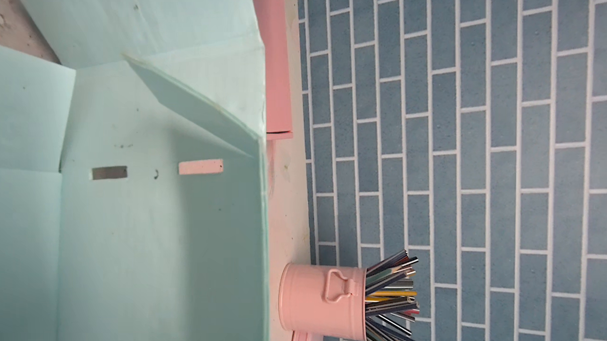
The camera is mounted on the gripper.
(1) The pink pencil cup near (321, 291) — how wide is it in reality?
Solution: The pink pencil cup near (321, 291): about 11 centimeters.
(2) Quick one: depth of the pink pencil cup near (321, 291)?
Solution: 43 centimeters.
